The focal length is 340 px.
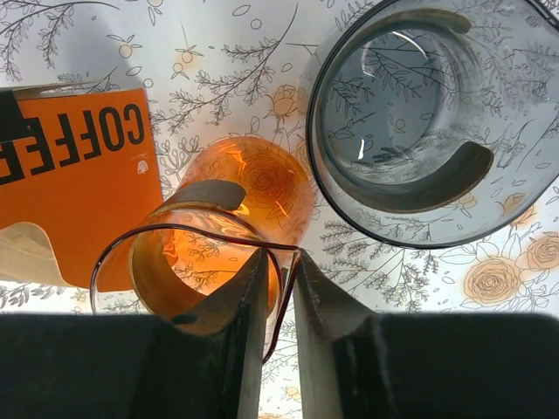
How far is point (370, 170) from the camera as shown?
0.228 meters

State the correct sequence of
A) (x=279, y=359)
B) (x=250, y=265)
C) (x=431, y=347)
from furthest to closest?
(x=279, y=359) → (x=250, y=265) → (x=431, y=347)

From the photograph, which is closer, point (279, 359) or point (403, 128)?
point (403, 128)

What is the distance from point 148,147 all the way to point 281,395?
0.243 metres

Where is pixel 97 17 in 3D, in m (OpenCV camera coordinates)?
(-0.115, -0.122, 0.210)

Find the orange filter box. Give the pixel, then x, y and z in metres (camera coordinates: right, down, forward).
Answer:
(74, 170), at (-0.105, -0.021, 0.171)

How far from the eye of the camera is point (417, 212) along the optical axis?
0.392ft

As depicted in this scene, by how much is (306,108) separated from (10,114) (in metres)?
0.152

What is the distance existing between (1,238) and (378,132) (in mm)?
219

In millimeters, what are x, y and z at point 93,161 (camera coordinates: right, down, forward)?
(-102, -28, 183)

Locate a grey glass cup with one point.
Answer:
[432, 122]

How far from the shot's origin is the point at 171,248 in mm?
164

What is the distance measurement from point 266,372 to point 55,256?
0.207 metres

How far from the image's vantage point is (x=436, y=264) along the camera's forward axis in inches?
9.77

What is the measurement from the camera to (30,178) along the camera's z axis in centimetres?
14.9

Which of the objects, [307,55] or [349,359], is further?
[307,55]

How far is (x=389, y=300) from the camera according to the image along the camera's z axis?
26.3 centimetres

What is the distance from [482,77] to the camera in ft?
0.660

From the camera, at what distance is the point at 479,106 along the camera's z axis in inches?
8.15
